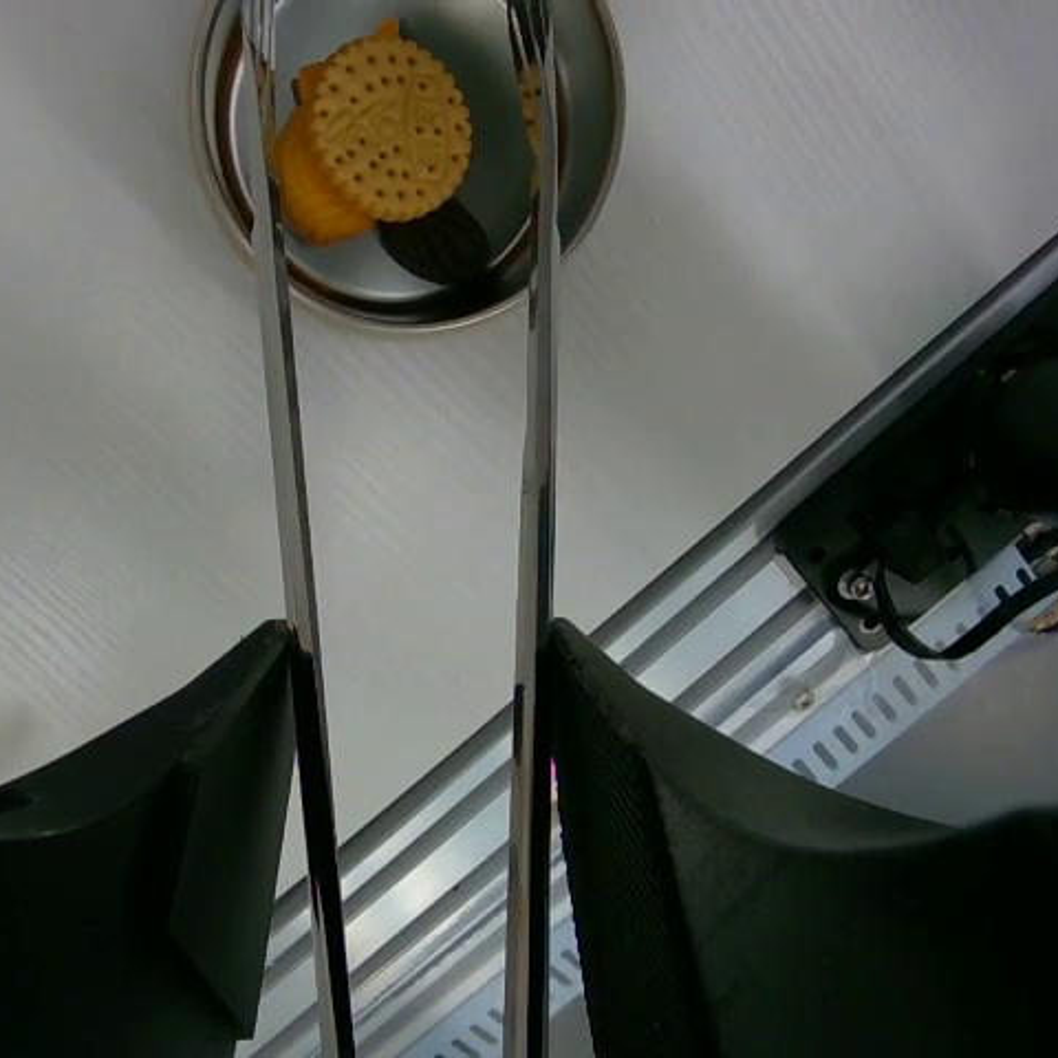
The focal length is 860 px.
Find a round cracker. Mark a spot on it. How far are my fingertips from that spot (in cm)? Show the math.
Where the fingertips would meet: at (415, 641), depth ≈ 14.9 cm
Round cracker: at (391, 126), depth ≈ 23.5 cm
Forward = object depth − fingertip depth = 23.5 − 14.9 = 8.6 cm
Right of the fingertips ≈ -0.6 cm
Down from the fingertips ≈ -13.0 cm
Distance = √(forward² + right² + down²) = √(8.6² + (-0.6)² + (-13.0)²) = 15.6 cm
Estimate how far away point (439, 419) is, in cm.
29.9
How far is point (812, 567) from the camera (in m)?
0.33
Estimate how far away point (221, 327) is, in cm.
27.9
